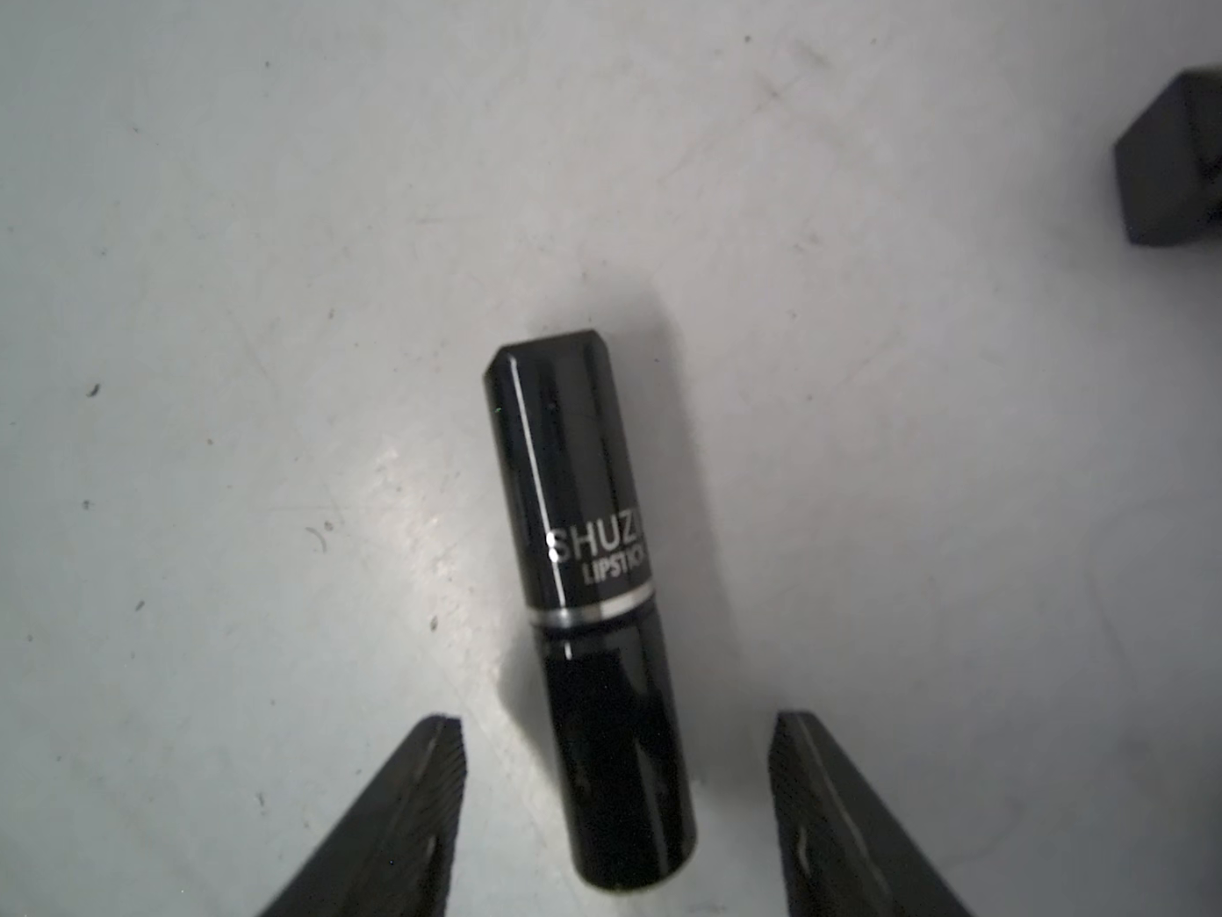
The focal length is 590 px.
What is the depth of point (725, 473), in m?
0.098
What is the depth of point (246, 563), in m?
0.119
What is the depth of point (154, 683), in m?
0.125
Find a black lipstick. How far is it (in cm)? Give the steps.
Location: (578, 530)
Edge pixels: (533, 624), (653, 601)
Size in the image = √((653 − 533)² + (624 − 601)²) = 122 px
True size ≈ 1.9 cm
Depth = focal length × true size ÷ size in the image = 590 × 1.9 ÷ 122 = 9.2 cm
